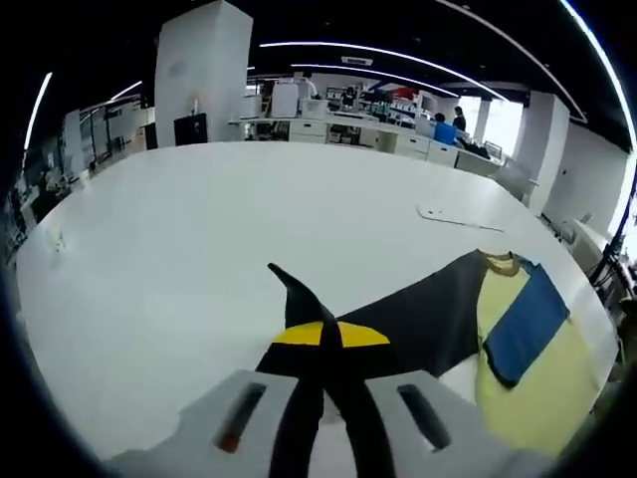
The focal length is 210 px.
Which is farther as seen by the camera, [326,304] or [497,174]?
[497,174]

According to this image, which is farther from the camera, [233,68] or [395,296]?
[233,68]

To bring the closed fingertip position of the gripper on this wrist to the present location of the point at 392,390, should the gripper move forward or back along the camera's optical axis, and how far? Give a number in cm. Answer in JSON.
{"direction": "back", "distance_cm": 7.2}

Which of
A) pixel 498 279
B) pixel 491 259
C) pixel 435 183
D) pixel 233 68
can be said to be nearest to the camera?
pixel 498 279

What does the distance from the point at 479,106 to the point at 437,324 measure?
23.855 feet

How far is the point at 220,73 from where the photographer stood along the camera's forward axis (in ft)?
5.31

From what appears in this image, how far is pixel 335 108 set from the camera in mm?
4598

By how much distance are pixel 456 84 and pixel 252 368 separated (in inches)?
319.81

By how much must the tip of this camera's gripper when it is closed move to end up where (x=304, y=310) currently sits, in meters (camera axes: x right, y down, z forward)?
(-0.013, 0.000, 0.010)

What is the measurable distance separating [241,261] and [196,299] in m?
0.09

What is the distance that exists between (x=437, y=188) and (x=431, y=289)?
468 millimetres

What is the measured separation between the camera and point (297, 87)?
1.78 metres

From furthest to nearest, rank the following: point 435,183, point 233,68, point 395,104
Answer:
point 395,104, point 233,68, point 435,183

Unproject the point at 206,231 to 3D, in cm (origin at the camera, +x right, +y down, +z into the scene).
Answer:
(-21.4, -0.6, 32.7)

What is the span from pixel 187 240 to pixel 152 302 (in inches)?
5.25

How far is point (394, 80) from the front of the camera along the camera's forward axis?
16.995 ft

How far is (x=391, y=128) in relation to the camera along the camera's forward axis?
2247 mm

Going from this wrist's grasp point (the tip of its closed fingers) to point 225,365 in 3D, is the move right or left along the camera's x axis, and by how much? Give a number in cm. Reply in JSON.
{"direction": "left", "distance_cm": 9.8}

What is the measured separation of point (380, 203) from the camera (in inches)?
18.52

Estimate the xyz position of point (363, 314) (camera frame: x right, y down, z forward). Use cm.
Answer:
(4.2, 9.1, 23.0)

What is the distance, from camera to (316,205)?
0.43m

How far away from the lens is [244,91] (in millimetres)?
2239

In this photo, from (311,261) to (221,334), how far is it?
0.16m

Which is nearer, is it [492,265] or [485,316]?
[485,316]

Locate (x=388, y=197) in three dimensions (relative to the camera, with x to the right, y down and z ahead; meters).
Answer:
(0.151, -0.093, 0.502)

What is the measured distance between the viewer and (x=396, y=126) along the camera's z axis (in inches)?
106.70

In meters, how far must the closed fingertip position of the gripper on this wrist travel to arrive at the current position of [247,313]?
0.13
